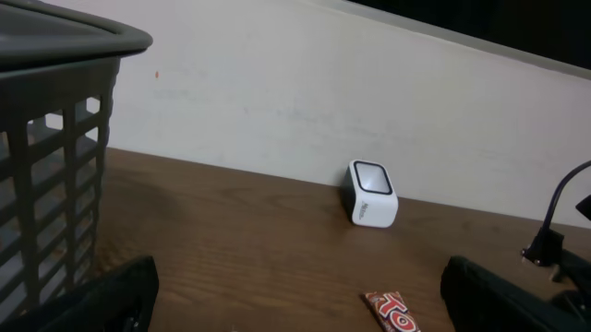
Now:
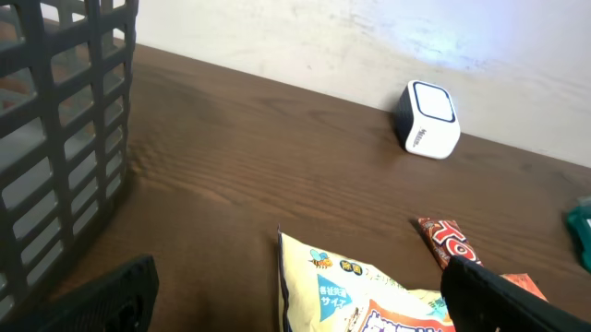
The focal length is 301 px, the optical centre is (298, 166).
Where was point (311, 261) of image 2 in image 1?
out of view
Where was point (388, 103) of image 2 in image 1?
[336, 179]
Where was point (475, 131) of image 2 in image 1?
[414, 195]
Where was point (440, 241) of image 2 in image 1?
[385, 314]
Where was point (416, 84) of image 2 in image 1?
[356, 163]
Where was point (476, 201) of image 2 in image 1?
[420, 266]
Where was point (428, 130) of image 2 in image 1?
[369, 204]
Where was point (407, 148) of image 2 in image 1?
[354, 222]
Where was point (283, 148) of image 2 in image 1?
[242, 238]
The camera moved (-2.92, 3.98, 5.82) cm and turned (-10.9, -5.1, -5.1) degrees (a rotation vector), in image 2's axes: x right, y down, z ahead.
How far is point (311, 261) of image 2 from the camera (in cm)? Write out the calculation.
Match in image 1: out of view, so can't triangulate
Depth by eye ~ 20.8 cm
